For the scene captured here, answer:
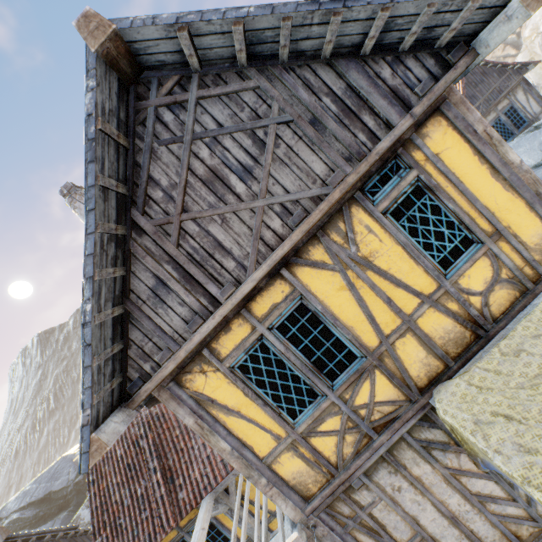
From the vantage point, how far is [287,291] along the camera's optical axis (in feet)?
12.4

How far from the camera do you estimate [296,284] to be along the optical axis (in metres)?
3.74

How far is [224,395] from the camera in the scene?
3.88 metres

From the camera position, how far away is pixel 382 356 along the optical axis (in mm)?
3857

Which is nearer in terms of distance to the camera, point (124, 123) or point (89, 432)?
point (89, 432)

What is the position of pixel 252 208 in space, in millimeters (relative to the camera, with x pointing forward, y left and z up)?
(3443, 231, 791)

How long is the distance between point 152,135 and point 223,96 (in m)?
1.01

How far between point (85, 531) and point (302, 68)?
658 inches

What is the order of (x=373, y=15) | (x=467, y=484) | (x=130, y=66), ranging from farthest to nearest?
(x=467, y=484), (x=130, y=66), (x=373, y=15)

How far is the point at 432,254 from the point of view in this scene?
3758 mm

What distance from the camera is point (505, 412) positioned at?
285cm

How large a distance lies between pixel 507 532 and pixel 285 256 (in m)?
5.32

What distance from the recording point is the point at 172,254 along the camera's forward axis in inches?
136

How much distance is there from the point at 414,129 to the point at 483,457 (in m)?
4.16

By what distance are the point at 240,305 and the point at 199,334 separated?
650mm

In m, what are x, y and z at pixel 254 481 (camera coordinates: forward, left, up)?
(4.00, 0.24, -3.11)

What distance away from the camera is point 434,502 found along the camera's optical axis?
158 inches

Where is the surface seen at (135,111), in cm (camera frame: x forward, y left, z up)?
(332, 167, 196)

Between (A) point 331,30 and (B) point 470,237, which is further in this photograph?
(B) point 470,237

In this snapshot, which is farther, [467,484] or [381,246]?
[467,484]

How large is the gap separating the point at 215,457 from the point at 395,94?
8.61 meters

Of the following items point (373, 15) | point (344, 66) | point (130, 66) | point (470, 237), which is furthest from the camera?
point (470, 237)

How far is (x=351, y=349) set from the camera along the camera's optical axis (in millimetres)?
3848
